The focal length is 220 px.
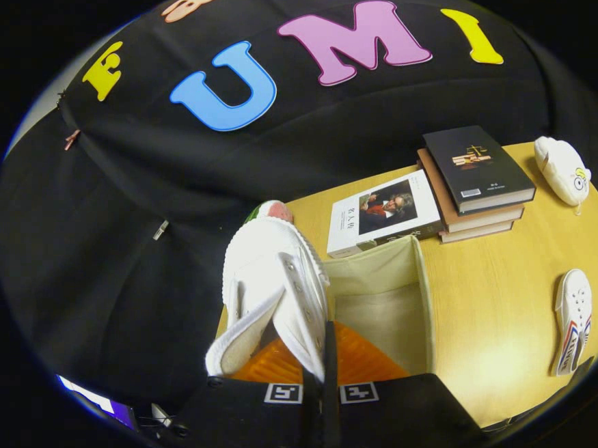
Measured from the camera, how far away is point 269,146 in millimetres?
724

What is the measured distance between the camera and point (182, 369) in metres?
0.698

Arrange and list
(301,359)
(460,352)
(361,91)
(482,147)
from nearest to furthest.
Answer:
1. (301,359)
2. (460,352)
3. (482,147)
4. (361,91)

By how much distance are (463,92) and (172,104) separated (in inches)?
37.54

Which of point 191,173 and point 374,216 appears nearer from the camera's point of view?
point 374,216

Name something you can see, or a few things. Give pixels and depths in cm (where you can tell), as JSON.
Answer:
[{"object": "portrait cover", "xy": [384, 214], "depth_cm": 45.8}, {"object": "wooden table", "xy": [493, 309], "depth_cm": 24.7}, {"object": "storage box", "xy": [418, 302]}, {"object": "small white plush toy", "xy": [562, 169]}, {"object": "white shoe", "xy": [271, 282]}]

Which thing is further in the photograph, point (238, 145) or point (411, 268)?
point (238, 145)

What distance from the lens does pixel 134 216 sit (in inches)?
33.89

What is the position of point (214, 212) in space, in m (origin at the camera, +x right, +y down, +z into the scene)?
(-0.377, -0.061, 0.954)

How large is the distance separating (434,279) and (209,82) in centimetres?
85.4

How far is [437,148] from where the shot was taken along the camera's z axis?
422 mm

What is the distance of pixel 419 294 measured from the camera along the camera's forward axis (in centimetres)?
35.6

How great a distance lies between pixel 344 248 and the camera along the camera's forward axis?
18.97 inches

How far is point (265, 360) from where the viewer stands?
8.7cm

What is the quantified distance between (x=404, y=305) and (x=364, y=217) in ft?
0.783

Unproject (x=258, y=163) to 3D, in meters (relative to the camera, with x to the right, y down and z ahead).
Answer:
(-0.148, -0.250, 0.775)

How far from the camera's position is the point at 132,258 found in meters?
0.800

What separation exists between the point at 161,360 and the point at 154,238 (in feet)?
2.157
